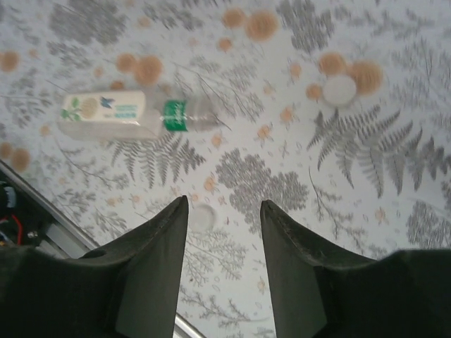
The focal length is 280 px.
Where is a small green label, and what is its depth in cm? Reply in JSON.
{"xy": [174, 116], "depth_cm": 33.9}
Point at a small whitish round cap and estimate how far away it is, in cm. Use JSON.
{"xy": [340, 88], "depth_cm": 33.0}
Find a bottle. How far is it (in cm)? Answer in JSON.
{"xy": [134, 114], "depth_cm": 33.5}
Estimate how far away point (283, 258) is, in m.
0.09
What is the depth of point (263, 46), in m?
0.36
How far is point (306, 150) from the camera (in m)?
0.34
